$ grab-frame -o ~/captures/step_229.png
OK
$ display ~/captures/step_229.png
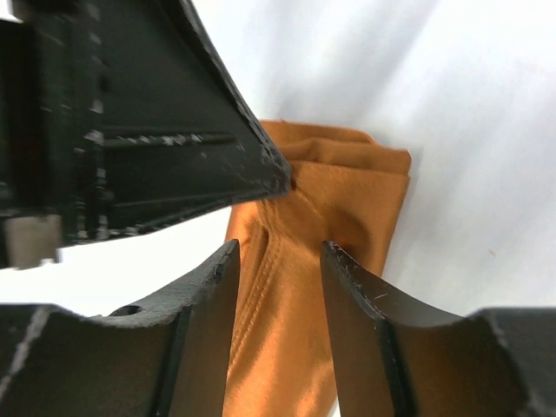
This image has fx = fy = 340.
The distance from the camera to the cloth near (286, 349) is 16 cm.
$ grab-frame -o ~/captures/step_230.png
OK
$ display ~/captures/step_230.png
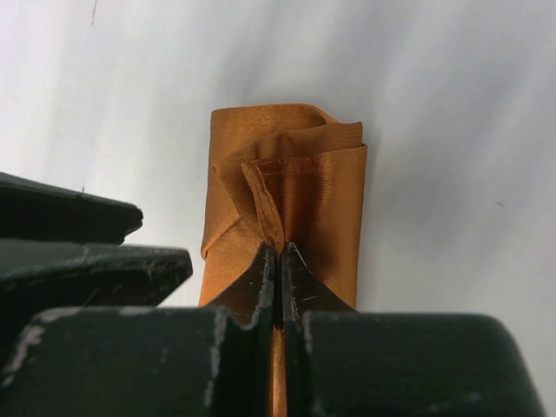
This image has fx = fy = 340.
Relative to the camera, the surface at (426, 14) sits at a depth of 14 cm.
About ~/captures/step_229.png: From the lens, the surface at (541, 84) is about 14 cm away.
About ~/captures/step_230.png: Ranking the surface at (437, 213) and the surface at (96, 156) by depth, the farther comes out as the surface at (96, 156).
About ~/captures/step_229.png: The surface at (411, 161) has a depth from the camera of 16 cm.
